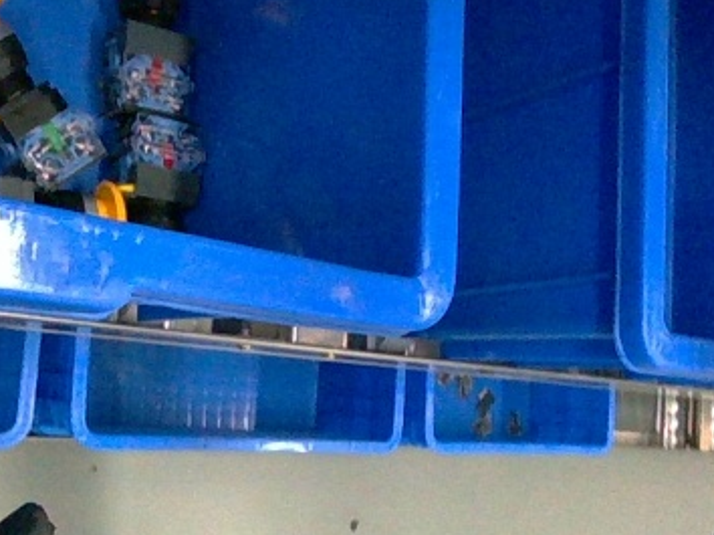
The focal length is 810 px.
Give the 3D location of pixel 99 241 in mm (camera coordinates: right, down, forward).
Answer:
(-61, -6, 189)

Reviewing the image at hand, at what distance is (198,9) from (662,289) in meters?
0.261

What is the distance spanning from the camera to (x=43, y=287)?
0.178 metres

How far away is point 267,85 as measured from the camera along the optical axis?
366mm

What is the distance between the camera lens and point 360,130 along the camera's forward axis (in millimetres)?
319

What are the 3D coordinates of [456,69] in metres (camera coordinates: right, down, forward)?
(0.036, -0.071, 0.305)

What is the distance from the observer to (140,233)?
19.7 centimetres

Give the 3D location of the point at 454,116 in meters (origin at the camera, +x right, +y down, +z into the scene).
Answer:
(0.035, -0.054, 0.301)

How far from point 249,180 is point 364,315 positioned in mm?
135

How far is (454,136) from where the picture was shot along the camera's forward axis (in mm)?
300

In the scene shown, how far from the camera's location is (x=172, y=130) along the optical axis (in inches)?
15.24

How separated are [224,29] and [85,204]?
0.111 m

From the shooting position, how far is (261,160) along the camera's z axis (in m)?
0.362

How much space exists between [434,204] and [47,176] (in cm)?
17.0

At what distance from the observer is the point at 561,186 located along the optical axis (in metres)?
0.398

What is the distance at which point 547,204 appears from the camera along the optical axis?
405 mm
